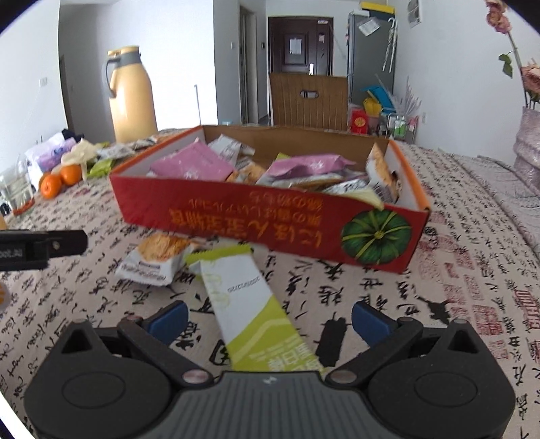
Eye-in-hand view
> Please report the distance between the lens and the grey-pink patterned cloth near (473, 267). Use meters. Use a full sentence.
The z-distance from the camera to the grey-pink patterned cloth near (473, 267) is 0.210 m.
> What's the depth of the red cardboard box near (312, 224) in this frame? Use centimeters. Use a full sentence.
Measured from the camera, the red cardboard box near (312, 224) is 20.2 cm away.
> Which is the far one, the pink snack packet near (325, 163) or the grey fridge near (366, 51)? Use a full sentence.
Between the pink snack packet near (325, 163) and the grey fridge near (366, 51), the greater distance from the camera belongs to the grey fridge.
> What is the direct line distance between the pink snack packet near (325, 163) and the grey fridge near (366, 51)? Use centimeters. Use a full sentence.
The actual distance between the pink snack packet near (325, 163) and the grey fridge near (366, 51) is close to 295.9 cm.
